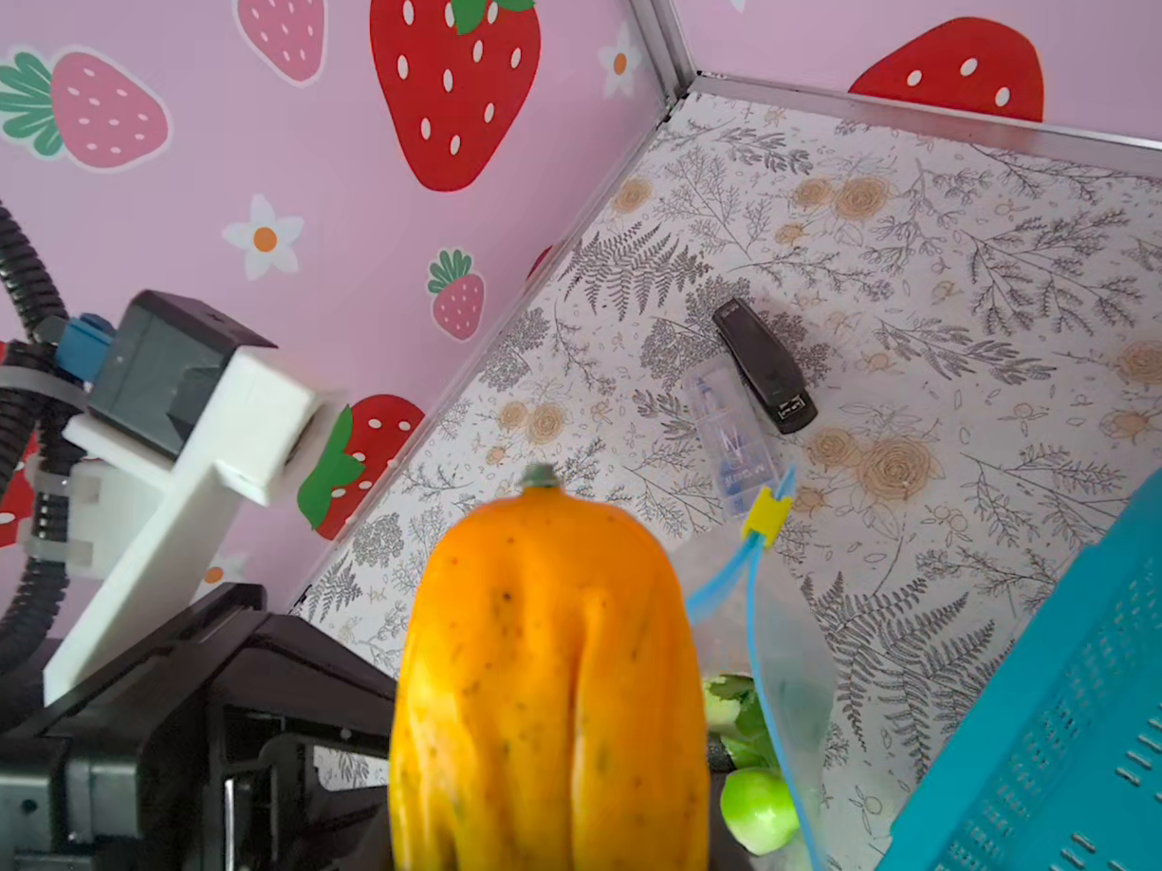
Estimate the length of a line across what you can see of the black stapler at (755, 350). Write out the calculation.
True span ≈ 10.6 cm
Edges: (724, 302), (805, 426)
Apparent span = √((805 − 724)² + (426 − 302)²) = 148 px
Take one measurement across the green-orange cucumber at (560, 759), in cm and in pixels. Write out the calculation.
True span ≈ 3.8 cm
Edges: (388, 761), (705, 759)
Apparent span = √((705 − 388)² + (761 − 759)²) = 317 px
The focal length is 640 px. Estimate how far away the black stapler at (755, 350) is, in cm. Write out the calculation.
Depth = focal length × true span / apparent span = 640 × 10.6 / 148 = 45.8 cm
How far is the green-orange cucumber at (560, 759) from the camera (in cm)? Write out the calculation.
Depth = focal length × true span / apparent span = 640 × 3.8 / 317 = 7.7 cm
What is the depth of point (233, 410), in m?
0.148
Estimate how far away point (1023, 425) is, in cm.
38.7
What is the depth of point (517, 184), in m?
0.657
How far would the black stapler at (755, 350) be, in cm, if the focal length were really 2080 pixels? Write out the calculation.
Depth = focal length × true span / apparent span = 2080 × 10.6 / 148 = 149.0 cm
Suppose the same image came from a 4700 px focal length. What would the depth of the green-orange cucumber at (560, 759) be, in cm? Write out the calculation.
Depth = focal length × true span / apparent span = 4700 × 3.8 / 317 = 56.3 cm
